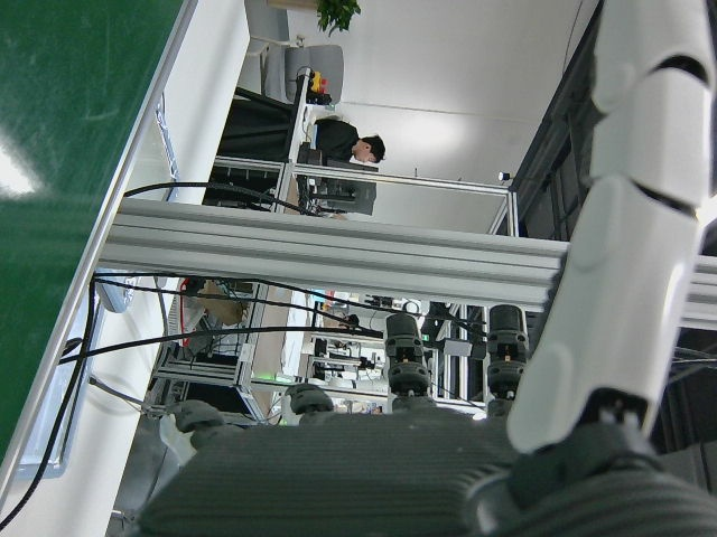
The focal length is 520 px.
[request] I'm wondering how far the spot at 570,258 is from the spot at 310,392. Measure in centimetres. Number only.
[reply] 15.0
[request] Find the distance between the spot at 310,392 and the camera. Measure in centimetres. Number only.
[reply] 22.1
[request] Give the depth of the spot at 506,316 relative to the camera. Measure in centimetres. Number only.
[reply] 26.4
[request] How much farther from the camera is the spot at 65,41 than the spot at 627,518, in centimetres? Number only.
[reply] 21.0
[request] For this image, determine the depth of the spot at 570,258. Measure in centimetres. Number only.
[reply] 9.3
